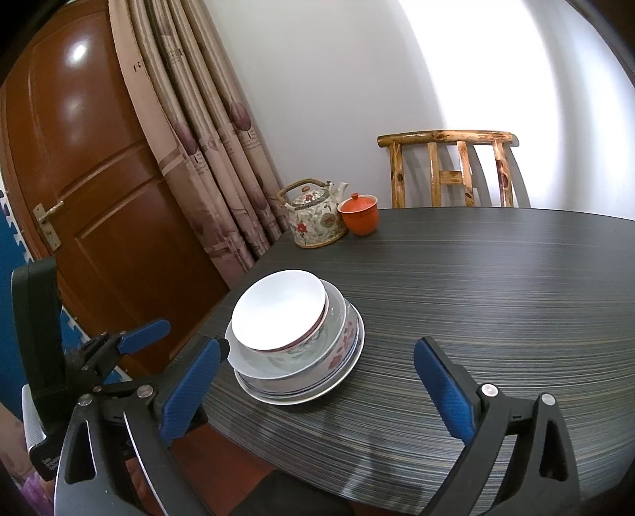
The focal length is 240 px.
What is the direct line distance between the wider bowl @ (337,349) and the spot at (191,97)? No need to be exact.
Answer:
92 centimetres.
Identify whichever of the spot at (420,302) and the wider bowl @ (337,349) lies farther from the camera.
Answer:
The spot at (420,302).
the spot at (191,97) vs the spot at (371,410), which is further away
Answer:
The spot at (191,97).
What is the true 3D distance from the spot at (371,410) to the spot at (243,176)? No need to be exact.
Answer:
90 centimetres.
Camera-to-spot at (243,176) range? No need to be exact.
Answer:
88 centimetres.
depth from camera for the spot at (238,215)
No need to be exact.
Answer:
89 centimetres.
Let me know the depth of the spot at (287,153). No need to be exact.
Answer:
89 centimetres.
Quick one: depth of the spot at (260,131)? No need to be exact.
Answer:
87 centimetres.
